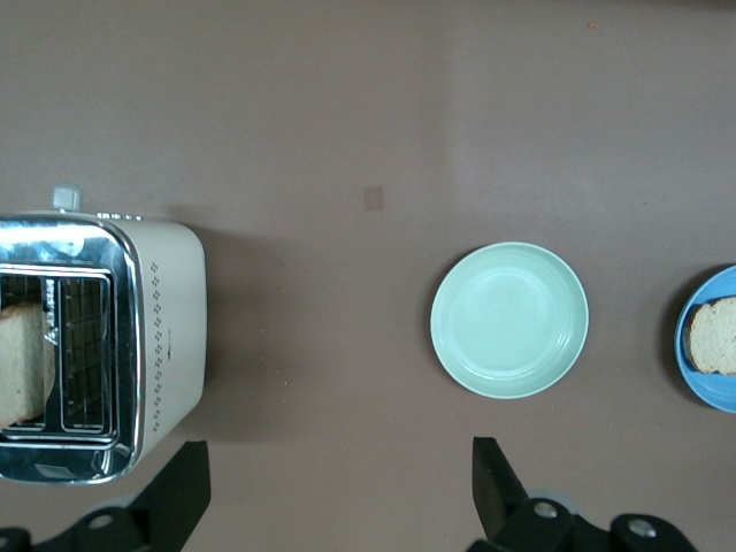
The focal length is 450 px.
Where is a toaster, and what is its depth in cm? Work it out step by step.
Location: (116, 281)
Endpoints: (102, 213), (102, 481)
Size in the image = 481 - 213 = 268 px
Real size ≈ 24.5 cm
Distance from the camera = focal length × real size / size in the image = 450 × 24.5 / 268 = 41.1 cm
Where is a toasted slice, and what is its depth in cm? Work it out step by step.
Location: (711, 339)
Endpoints: (711, 304), (711, 373)
Size in the image = 373 - 304 = 69 px
Real size ≈ 9.0 cm
Distance from the camera = focal length × real size / size in the image = 450 × 9.0 / 69 = 58.7 cm
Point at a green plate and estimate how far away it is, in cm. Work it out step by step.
Location: (510, 307)
Endpoints: (430, 320), (588, 320)
Size in the image = 588 - 430 = 158 px
Real size ≈ 20.0 cm
Distance from the camera = focal length × real size / size in the image = 450 × 20.0 / 158 = 57.0 cm
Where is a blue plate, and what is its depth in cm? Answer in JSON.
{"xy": [714, 388], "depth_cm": 57.9}
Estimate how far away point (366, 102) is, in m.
0.550
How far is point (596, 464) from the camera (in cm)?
59.9
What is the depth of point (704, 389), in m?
0.575
